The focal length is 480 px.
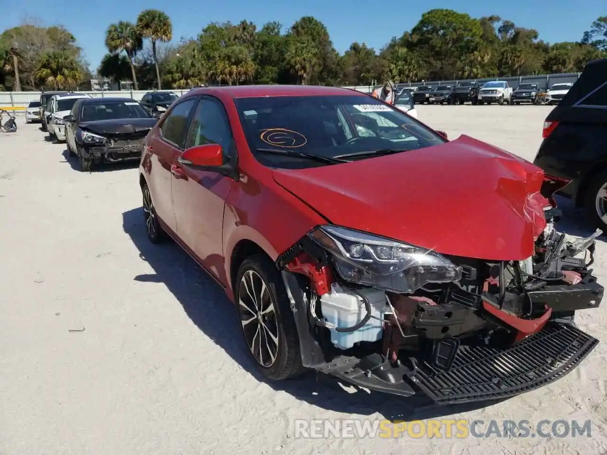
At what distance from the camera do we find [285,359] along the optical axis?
2686 mm

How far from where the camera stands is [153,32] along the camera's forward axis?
46469 millimetres

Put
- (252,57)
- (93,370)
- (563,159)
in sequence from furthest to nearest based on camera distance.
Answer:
(252,57)
(563,159)
(93,370)

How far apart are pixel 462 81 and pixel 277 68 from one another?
23.7m

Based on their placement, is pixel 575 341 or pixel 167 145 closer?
pixel 575 341

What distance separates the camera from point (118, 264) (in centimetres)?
509

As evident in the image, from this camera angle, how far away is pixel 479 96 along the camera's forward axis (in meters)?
34.1

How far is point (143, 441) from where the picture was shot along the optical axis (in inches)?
101

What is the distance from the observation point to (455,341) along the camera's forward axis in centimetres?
236

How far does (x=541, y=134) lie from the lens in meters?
14.9

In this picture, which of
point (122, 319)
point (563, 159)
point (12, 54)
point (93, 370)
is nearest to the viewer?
point (93, 370)

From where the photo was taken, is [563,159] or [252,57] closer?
[563,159]

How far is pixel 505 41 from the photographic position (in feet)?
250

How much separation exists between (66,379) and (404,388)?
218 centimetres

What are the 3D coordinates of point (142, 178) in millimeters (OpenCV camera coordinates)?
(-1903, -576, 5684)

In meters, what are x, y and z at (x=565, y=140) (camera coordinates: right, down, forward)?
(2.96, -0.99, 5.42)

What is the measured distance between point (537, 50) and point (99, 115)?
75514 millimetres

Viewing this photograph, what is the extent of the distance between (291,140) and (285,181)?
65 cm

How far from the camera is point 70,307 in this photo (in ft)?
13.5

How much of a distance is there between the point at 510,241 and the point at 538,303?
1.21ft

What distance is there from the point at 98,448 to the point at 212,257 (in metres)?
1.43

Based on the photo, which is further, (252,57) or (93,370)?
(252,57)

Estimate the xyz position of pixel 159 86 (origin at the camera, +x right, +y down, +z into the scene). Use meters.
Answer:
(-14.81, -14.51, 49.31)
